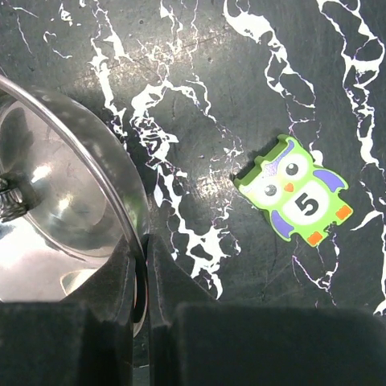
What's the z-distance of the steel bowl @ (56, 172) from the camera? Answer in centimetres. 17.1 centimetres
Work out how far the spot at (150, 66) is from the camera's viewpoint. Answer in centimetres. 22.9 centimetres
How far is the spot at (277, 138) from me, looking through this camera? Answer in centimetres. 24.6 centimetres
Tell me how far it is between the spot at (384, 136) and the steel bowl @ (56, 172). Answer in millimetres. 217 millimetres
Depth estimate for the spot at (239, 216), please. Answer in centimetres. 26.0 centimetres
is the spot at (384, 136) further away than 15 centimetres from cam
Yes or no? yes
